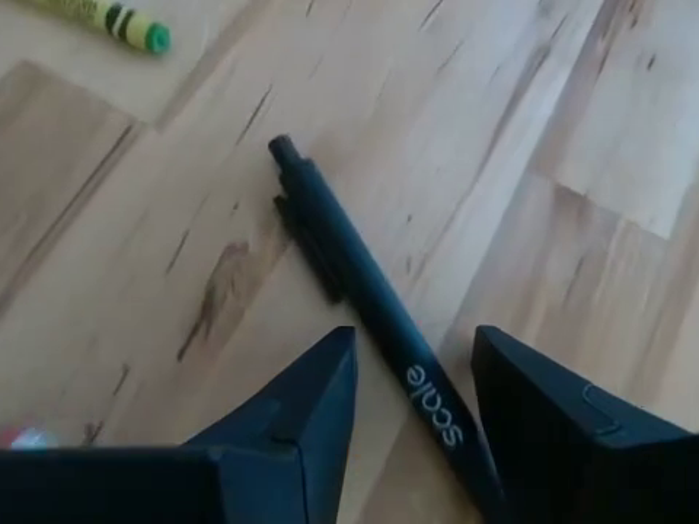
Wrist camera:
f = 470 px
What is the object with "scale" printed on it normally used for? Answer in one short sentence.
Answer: It is normally used for writing.
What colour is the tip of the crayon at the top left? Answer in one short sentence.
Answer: The tip of the crayon is green.
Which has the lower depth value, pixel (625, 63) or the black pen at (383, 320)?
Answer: black pen at (383, 320)
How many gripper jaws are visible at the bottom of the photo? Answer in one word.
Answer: Two
